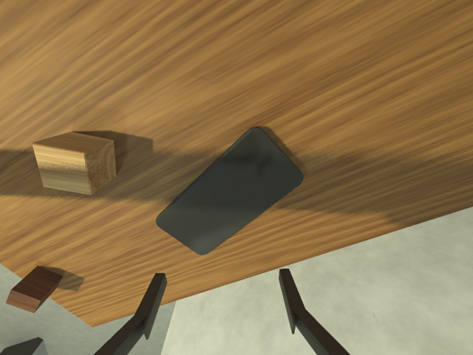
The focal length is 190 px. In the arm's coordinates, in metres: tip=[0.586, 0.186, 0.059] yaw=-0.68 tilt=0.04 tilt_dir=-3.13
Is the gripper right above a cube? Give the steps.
Cube: pixel (75, 162)
Where the gripper would land: (228, 206)
Gap right in the picture ≈ -0.114 m
Gap up in the picture ≈ 0.062 m
Picture right, in the arm's axes = (cos(yaw), sin(yaw)) = (cos(-0.68), sin(-0.68)) = (0.778, -0.629)
Picture up, in the arm's axes = (-sin(yaw), cos(yaw)) = (0.629, 0.778)
Move = gap right * picture right + gap up * picture up = -0.114 * (0.778, -0.629) + 0.062 * (0.629, 0.778) = (-0.050, 0.120) m
Target = tip + move = (0.586, 0.186) + (-0.050, 0.120) = (0.536, 0.306) m
Distance to move = sqrt((-0.050)^2 + 0.120^2) = 0.130 m
Lined up (within 0.02 m)? 0.130 >= 0.02, so no
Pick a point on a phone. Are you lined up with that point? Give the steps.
Phone: pixel (230, 192)
Where the gripper would land: (228, 206)
Gap right in the picture ≈ 0.003 m
Gap up in the picture ≈ 0.017 m
Picture right, in the arm's axes = (cos(yaw), sin(yaw)) = (cos(-0.68), sin(-0.68)) = (0.778, -0.629)
Picture up, in the arm's axes = (-sin(yaw), cos(yaw)) = (0.629, 0.778)
Move = gap right * picture right + gap up * picture up = 0.003 * (0.778, -0.629) + 0.017 * (0.629, 0.778) = (0.013, 0.011) m
Target = tip + move = (0.586, 0.186) + (0.013, 0.011) = (0.599, 0.197) m
Distance to move = sqrt(0.013^2 + 0.011^2) = 0.017 m
Lined up (within 0.02 m)? 0.017 < 0.02, so yes
